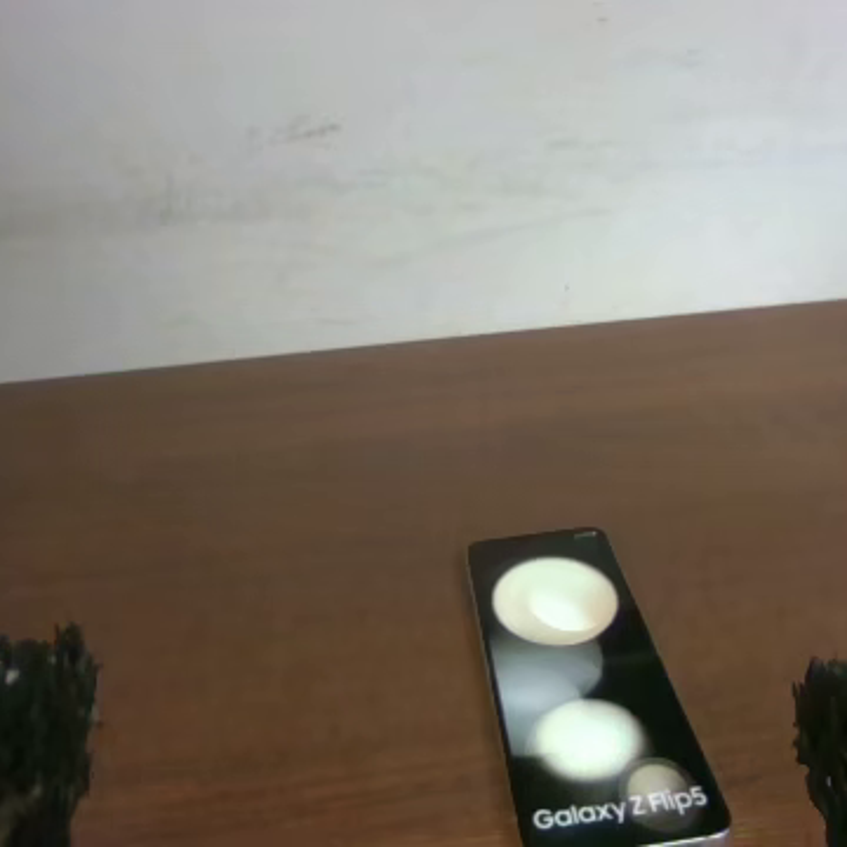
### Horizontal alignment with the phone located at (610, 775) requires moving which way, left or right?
right

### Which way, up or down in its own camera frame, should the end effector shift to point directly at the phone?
down

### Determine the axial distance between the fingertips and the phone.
11.8 centimeters

